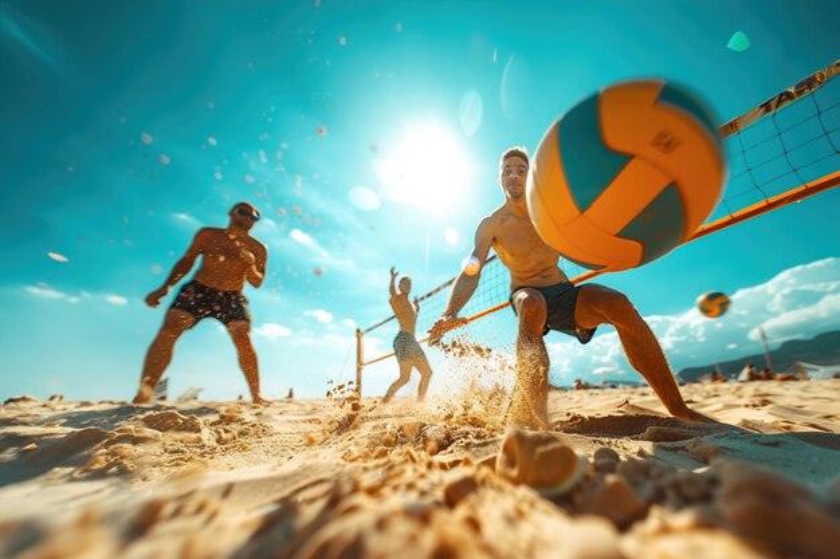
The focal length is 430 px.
**I need the length of the man wearing headband.
a. 0.42 meters b. 3.83 meters c. 0.88 meters d. 1.83 meters**
d

**how far away is the shirtless man at (550, 306) from the black swim shorts at (560, 310)
a. 0.05 meters b. 0.03 meters c. 0.02 meters d. 0.08 meters**
a

**For this image, determine the depth of the shirtless man at (550, 306).
a. 1.46 meters b. 2.18 meters**
b

